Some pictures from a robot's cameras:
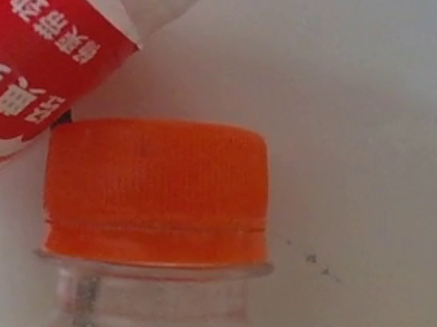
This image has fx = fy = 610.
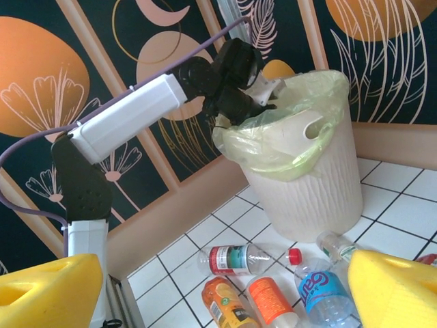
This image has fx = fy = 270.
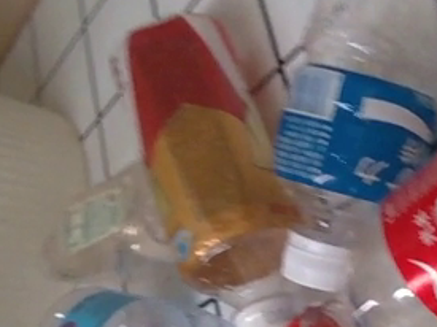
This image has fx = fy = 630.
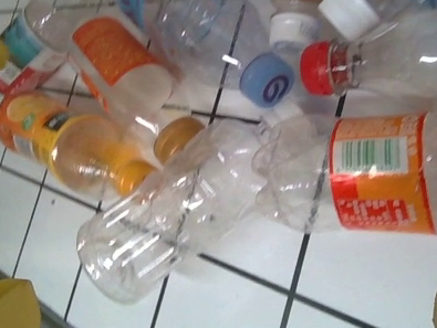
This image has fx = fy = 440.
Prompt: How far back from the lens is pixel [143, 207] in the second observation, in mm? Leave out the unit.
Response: 815

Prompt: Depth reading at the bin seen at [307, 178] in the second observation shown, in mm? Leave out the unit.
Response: 486

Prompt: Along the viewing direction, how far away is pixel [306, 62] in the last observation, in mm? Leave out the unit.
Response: 239

